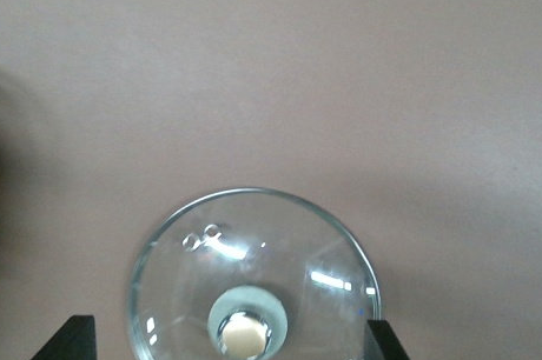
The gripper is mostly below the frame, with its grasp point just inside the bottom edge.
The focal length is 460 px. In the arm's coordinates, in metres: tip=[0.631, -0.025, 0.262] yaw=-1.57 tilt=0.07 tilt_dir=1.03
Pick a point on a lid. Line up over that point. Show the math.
Lid: pixel (326, 284)
Spot straight below the gripper: (267, 224)
Gap right in the picture ~ 0.055 m
Gap up in the picture ~ -0.057 m
Picture right, in the arm's axes = (cos(yaw), sin(yaw)) = (cos(-1.57), sin(-1.57)) = (0.001, -1.000)
Picture up, in the arm's axes = (-sin(yaw), cos(yaw)) = (1.000, 0.001)
Move = gap right * picture right + gap up * picture up = 0.055 * (0.001, -1.000) + (-0.057) * (1.000, 0.001) = (-0.057, -0.055) m
Goal = tip + move = (0.631, -0.025) + (-0.057, -0.055) = (0.574, -0.080) m
Length of the move = sqrt((-0.057)**2 + (-0.055)**2) = 0.079 m
Lined up before the move (within 0.02 m)? 0.079 >= 0.02, so no
